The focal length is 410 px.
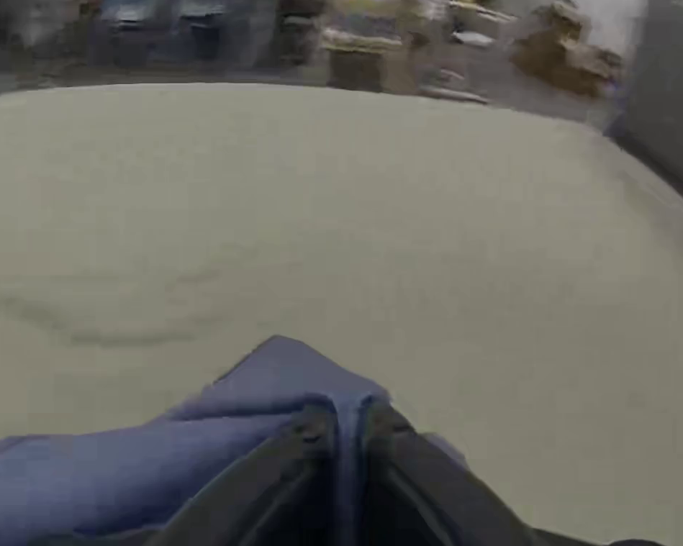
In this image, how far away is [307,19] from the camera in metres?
3.70

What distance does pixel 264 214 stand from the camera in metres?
0.56

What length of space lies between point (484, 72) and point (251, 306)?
489.3 centimetres

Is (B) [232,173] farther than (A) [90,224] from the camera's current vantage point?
Yes

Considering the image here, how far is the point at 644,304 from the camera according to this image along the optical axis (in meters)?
0.49

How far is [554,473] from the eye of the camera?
12.02 inches

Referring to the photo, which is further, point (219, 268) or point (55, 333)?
point (219, 268)

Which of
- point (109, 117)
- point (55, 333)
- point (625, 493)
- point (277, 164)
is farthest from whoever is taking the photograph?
point (109, 117)

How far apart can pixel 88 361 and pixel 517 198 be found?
2.239ft

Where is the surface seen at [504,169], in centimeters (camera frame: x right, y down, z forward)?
(33.3, -20.7, 77.2)

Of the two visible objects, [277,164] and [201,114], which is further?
[201,114]

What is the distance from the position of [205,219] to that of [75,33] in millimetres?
3498

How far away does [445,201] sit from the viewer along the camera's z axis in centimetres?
64.0

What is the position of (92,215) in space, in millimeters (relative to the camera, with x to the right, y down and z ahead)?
(-353, -74, 509)

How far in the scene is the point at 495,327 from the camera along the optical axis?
17.23 inches

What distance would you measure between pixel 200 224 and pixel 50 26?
3.35 m

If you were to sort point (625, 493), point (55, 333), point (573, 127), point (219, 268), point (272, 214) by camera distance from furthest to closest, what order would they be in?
point (573, 127), point (272, 214), point (219, 268), point (55, 333), point (625, 493)

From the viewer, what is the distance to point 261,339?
1.291 feet

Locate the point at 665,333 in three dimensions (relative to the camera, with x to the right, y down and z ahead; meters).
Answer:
(0.440, 0.095, 0.444)

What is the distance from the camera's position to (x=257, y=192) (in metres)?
0.60

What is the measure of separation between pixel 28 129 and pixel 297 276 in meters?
0.79

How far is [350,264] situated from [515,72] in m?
5.60

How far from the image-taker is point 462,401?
1.189 feet
